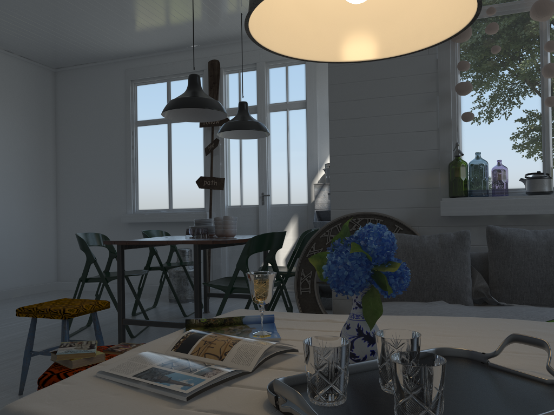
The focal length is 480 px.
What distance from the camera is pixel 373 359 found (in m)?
1.14

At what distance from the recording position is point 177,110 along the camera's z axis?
4917 mm

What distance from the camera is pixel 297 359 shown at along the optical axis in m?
1.27

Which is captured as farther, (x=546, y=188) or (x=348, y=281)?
(x=546, y=188)

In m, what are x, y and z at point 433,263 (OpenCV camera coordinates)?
(1.00, 0.31, 3.07)

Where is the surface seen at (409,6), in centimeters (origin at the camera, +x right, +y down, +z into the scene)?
(40, -64, 145)

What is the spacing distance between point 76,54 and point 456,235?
651 cm

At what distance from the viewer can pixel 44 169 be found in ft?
25.5

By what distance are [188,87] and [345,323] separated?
13.0ft

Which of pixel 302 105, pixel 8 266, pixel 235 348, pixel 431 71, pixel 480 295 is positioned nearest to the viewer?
pixel 235 348

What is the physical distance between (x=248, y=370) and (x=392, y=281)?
1.34ft

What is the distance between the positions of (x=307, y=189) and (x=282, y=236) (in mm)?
2723

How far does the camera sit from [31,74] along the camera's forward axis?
7566 mm

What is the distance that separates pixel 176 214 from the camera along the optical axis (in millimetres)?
7003

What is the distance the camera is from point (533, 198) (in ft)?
10.9

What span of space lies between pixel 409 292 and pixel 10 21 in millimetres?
5985

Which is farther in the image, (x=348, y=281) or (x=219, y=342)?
(x=219, y=342)

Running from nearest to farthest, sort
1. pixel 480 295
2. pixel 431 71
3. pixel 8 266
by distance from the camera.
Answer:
1. pixel 480 295
2. pixel 431 71
3. pixel 8 266

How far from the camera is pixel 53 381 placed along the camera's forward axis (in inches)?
64.9

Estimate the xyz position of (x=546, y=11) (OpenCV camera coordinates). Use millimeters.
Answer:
(1848, -1410, 3293)

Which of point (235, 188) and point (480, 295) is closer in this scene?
point (480, 295)

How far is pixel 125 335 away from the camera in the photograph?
4.24 metres

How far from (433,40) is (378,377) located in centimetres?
97
